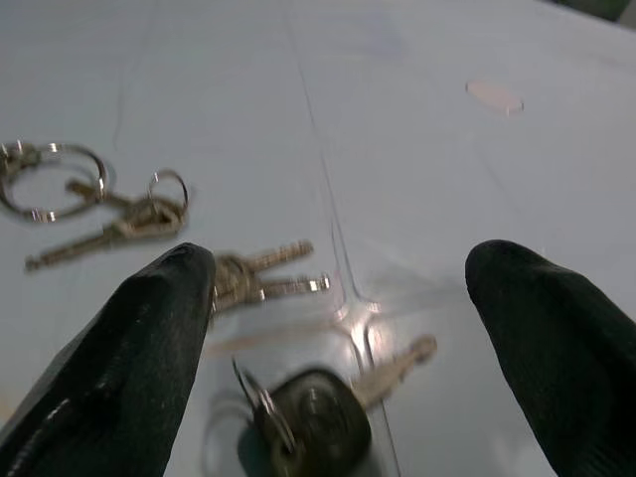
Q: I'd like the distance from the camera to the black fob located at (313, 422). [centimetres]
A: In camera coordinates, the black fob located at (313, 422) has a depth of 12.2 centimetres.
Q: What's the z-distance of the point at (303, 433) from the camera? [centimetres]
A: The camera is separated from the point at (303, 433) by 11.9 centimetres.
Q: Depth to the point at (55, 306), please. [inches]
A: The distance between the lens and the point at (55, 306) is 5.3 inches.
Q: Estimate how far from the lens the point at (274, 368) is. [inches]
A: From the viewpoint of this photo, the point at (274, 368) is 5.2 inches away.
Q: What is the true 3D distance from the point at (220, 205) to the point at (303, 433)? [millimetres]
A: distance from the point at (220, 205) to the point at (303, 433) is roughly 100 millimetres
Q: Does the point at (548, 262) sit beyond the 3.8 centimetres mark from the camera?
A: Yes
